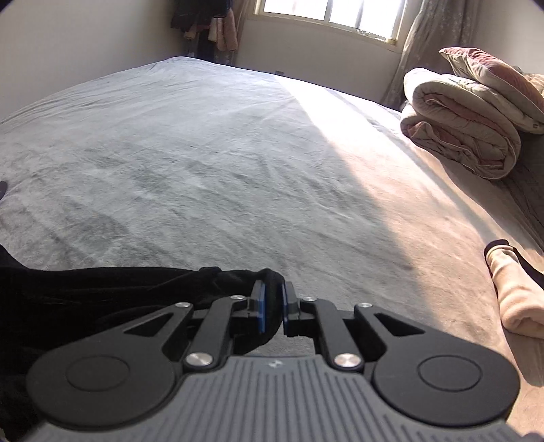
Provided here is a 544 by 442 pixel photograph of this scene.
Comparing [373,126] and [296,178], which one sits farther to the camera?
[373,126]

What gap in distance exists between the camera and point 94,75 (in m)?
1.275

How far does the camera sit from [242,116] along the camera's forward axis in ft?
1.937

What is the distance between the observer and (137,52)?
5.059ft

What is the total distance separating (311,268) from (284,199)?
12.2 centimetres

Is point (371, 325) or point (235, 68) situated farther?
point (235, 68)

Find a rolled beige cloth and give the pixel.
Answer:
(513, 295)

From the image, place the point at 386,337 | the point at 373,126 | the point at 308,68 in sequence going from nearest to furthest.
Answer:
the point at 386,337 < the point at 373,126 < the point at 308,68

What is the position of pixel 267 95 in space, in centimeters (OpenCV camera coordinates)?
(-2.3, -46.3, 81.7)

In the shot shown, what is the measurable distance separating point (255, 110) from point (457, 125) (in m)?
0.698

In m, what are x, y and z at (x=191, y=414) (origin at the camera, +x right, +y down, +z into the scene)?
(-0.016, 0.037, 0.038)

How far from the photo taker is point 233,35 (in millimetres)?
1877

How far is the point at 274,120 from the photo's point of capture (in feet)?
1.978

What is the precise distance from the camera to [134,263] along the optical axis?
228 mm

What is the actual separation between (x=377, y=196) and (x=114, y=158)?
464 millimetres

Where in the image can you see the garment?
[85,299]

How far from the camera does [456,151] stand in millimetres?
704

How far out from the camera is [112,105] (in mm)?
577

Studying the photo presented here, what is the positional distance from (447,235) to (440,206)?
0.323 ft
